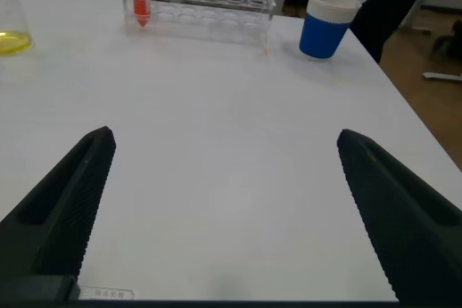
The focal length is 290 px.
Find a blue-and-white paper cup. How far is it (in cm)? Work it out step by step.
Location: (333, 9)
Edge pixels: (305, 20), (346, 29)
Span in pixels = √((346 - 305)² + (29 - 20)²) = 42 px
Actual span ≈ 6.2 cm
Depth = focal length × actual span / span in pixels = 290 × 6.2 / 42 = 42.8 cm
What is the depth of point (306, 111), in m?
0.378
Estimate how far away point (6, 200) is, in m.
0.247
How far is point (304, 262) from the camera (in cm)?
23.1
